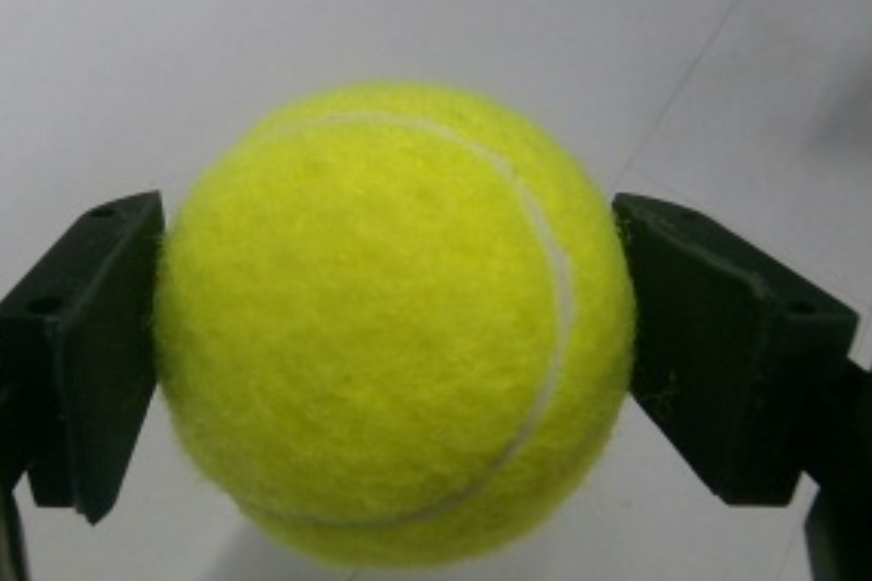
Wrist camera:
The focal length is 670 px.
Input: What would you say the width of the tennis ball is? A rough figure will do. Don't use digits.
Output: Sixty-five millimetres.
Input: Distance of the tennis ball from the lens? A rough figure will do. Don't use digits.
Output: Seventy-nine millimetres.
